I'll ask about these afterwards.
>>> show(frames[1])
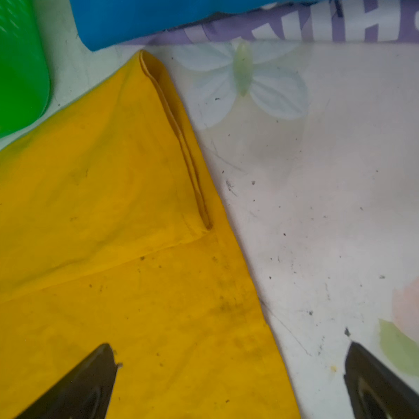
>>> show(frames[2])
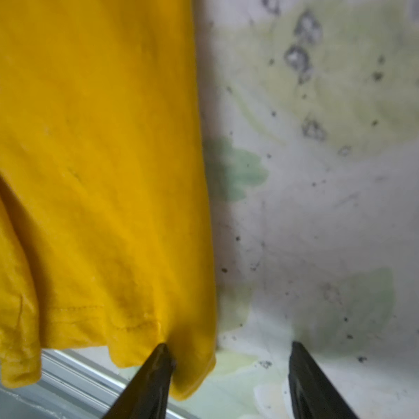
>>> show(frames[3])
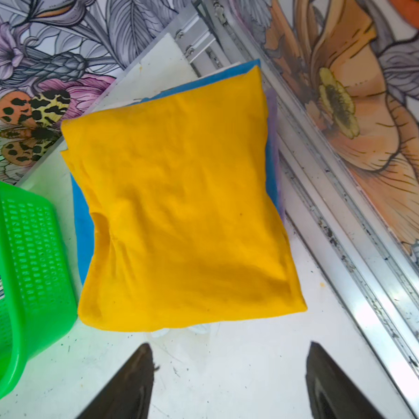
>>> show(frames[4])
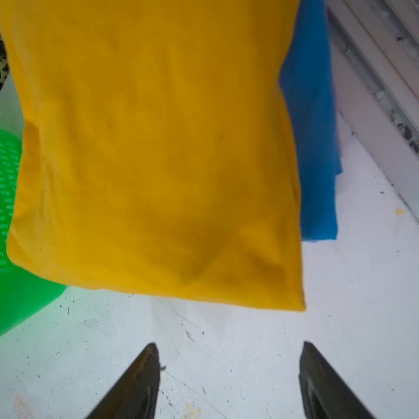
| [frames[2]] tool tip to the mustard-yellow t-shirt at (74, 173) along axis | 1.8 cm |
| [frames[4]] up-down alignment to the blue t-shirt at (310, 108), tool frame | up: 8.1 cm |
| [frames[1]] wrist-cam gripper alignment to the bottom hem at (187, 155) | left: 2.8 cm / up: 5.1 cm |
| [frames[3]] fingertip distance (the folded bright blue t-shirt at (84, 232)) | 25.7 cm |
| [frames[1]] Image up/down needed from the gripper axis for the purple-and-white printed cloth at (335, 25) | up |
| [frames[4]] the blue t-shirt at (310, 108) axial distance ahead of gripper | 7.7 cm |
